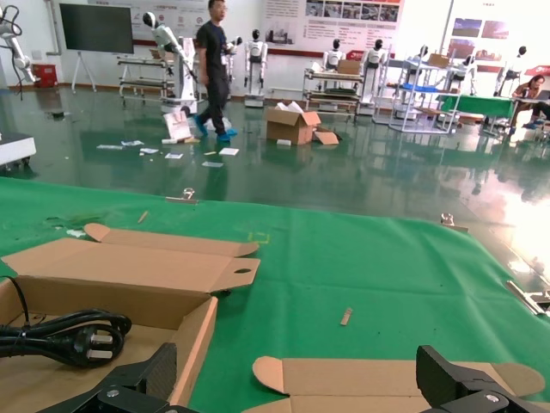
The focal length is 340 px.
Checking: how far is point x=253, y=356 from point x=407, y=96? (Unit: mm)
Roughly 5305 millimeters
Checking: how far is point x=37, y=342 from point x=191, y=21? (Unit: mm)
Roughly 6141 millimeters
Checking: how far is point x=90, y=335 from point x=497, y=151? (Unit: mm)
Roughly 4745 millimeters
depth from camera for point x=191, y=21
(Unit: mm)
Roughly 5446 millimeters
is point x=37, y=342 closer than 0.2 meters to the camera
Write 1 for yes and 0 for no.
0
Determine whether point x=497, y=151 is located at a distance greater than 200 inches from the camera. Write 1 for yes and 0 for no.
0
